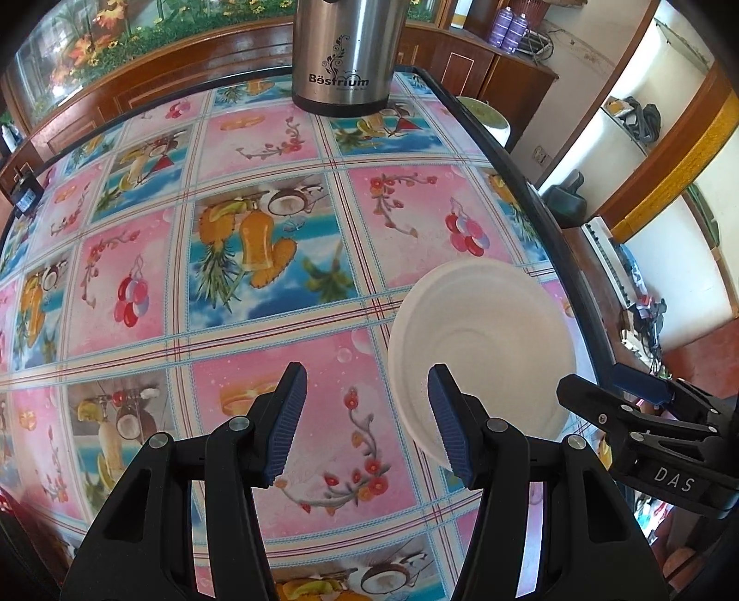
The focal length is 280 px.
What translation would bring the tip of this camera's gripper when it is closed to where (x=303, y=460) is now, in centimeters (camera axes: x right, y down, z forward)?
(-3.8, 6.0, 1.9)

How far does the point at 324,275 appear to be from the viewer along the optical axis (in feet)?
0.650

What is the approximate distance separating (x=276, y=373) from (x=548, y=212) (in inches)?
12.02

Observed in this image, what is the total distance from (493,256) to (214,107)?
0.379 m

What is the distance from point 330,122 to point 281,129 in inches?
2.15

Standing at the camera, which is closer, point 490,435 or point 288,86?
point 490,435

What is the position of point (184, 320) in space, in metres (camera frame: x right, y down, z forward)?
(-0.128, 0.012, 0.170)

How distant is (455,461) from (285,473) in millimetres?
116

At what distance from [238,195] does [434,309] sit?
187 mm

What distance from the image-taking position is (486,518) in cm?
4.4

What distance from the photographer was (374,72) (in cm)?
23.4

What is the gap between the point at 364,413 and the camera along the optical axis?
166 millimetres

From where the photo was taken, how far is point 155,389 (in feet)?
0.486

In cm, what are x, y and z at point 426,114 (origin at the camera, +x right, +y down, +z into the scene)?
(7.8, -24.4, 30.6)

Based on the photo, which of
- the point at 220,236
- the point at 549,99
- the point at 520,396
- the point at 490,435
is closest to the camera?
the point at 490,435

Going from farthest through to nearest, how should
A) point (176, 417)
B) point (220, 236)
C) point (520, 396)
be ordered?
point (220, 236), point (520, 396), point (176, 417)

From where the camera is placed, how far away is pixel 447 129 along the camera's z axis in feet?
0.975

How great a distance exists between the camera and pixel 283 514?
0.438 feet

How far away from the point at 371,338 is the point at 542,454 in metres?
0.131

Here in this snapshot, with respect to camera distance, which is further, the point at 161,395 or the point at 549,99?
the point at 549,99

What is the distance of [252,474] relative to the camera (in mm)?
63

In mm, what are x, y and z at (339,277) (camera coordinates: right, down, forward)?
(-19, -18, 199)

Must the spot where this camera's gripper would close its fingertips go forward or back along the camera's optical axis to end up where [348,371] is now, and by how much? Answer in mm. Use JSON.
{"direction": "forward", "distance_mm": 44}

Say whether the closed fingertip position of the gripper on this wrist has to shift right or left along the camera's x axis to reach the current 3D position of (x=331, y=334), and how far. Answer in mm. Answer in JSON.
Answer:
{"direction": "left", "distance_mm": 22}

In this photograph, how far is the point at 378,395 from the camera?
0.562 feet

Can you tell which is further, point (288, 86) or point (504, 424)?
point (288, 86)

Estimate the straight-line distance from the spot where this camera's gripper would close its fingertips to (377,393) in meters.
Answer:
0.047
